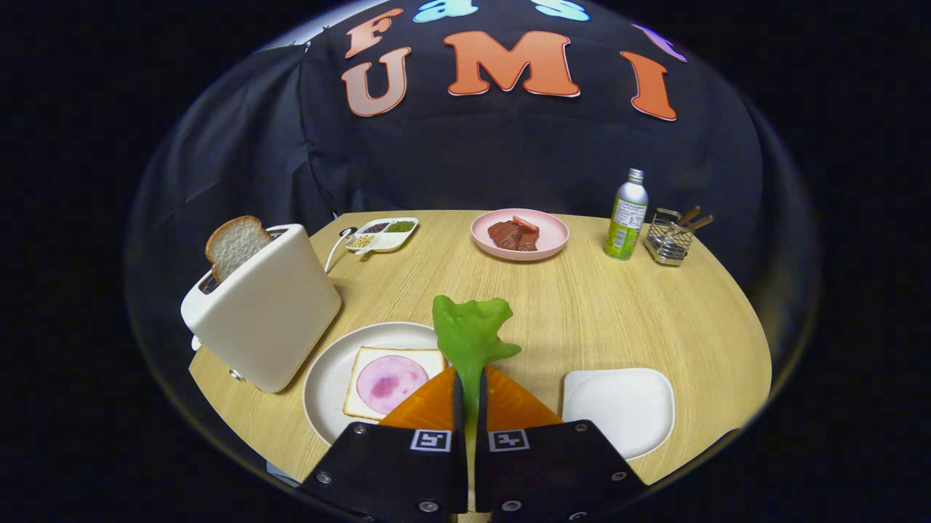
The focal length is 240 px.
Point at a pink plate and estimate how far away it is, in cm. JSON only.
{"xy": [553, 235], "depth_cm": 48.4}
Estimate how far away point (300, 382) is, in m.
0.211
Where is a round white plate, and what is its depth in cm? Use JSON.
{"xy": [327, 385], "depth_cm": 19.7}
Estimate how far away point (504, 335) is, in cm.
28.4
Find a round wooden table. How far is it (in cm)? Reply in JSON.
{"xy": [582, 312], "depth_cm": 30.4}
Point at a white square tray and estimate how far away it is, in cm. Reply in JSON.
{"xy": [620, 407], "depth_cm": 16.9}
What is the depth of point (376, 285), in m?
0.389
